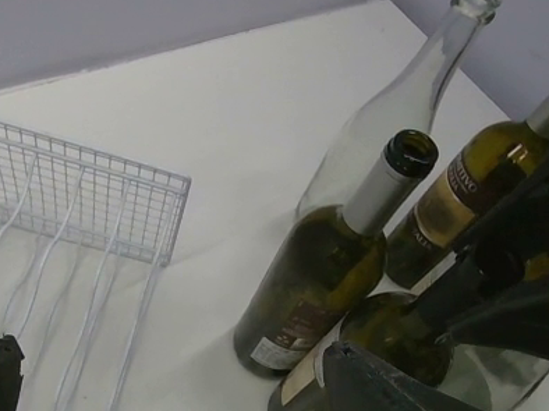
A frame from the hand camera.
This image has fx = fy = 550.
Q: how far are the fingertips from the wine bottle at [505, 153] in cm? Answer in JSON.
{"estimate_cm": 43.1}
